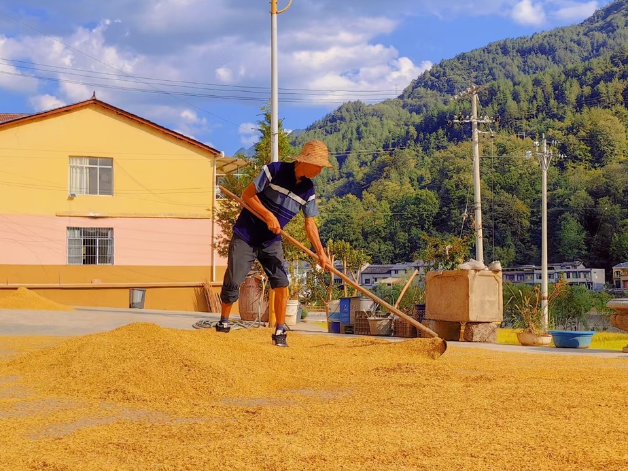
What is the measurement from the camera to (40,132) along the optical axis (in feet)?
76.1

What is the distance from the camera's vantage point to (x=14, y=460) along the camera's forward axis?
108 inches

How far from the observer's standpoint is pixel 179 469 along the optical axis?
2624mm

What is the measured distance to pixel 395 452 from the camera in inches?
114

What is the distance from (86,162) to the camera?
23.5 metres

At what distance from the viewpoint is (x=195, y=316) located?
1650cm

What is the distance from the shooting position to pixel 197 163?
80.3 ft

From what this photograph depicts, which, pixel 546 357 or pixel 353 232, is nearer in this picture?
pixel 546 357

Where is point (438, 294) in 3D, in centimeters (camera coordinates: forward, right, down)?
(1179, 202, 96)

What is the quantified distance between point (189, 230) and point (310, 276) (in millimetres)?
5043

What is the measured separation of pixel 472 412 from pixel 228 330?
11.3 feet

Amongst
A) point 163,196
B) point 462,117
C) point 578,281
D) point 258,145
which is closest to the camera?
point 258,145

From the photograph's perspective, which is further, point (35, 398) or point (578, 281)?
point (578, 281)

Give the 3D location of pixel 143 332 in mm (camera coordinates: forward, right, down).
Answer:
(5891, -1384, 790)

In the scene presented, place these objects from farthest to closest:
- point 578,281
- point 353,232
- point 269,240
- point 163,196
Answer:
point 353,232, point 578,281, point 163,196, point 269,240

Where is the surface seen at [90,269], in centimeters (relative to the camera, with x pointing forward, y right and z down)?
(2288, -705, 107)

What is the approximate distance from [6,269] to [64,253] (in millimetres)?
1756

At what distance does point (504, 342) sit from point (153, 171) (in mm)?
14258

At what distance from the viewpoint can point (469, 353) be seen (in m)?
7.61

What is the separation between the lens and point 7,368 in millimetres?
5837

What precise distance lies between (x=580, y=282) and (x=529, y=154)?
32304 millimetres

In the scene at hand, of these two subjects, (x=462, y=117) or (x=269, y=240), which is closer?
(x=269, y=240)

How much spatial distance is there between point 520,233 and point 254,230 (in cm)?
6665
